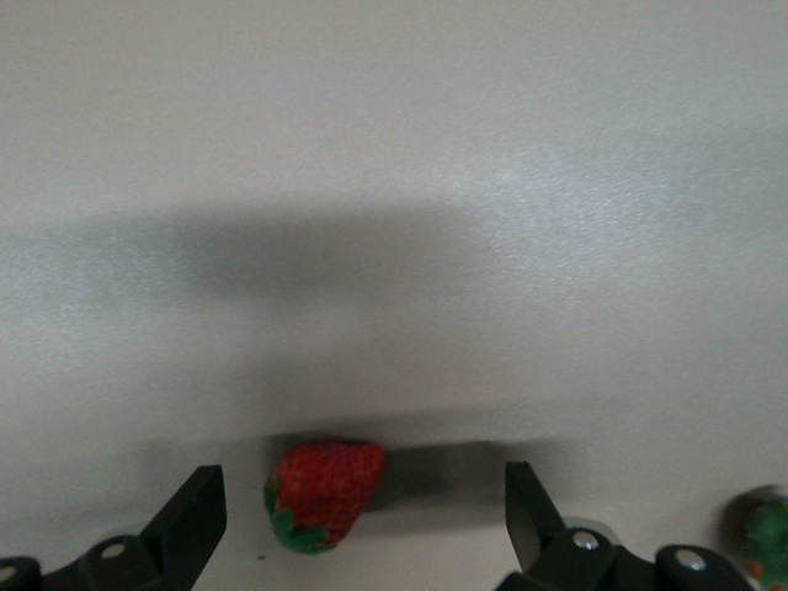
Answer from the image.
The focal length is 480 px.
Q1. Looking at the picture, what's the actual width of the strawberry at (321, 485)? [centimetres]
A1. 2.9 cm, roughly.

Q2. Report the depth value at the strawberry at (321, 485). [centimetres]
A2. That's 14.0 cm.

